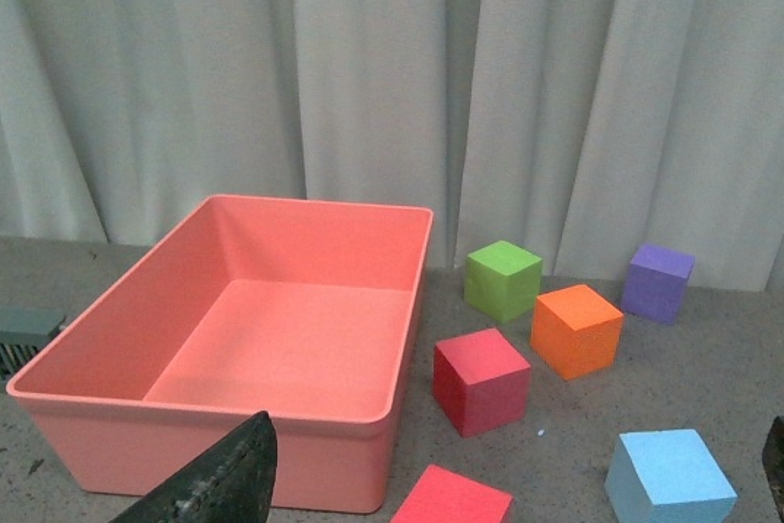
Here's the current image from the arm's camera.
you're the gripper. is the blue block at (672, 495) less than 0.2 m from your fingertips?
Nope.
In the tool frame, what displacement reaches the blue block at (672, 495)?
Right by 0.127 m, down by 0.216 m, forward by 0.193 m.
